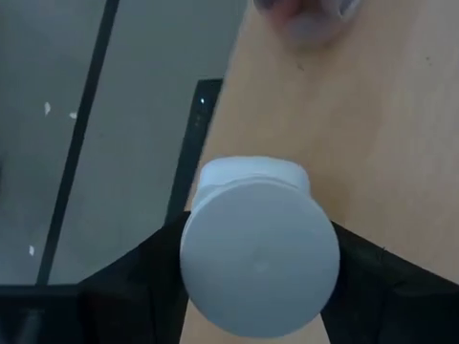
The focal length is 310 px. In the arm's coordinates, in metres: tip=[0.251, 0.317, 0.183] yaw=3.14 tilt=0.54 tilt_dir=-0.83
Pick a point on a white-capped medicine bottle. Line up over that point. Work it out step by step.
White-capped medicine bottle: pixel (258, 250)
Where the gripper would land: (253, 228)
Error right in the image ≈ 0.012 m
Error up in the image ≈ -0.001 m
Image right, in the arm's axes = (cos(yaw), sin(yaw)) = (cos(3.14), sin(3.14)) = (-1.000, 0.002)
Image up, in the arm's axes = (-sin(yaw), cos(yaw)) = (-0.002, -1.000)
Move = error right × image right + error up × image up = 0.012 × (-1.000, 0.002) + (-0.001) × (-0.002, -1.000) = (-0.012, 0.001) m
Target = tip + move = (0.251, 0.317) + (-0.012, 0.001) = (0.239, 0.318) m
Length of the move = √((-0.012)² + 0.001²) = 0.012 m
Lined up already (within 0.02 m)? 0.012 < 0.02, so yes
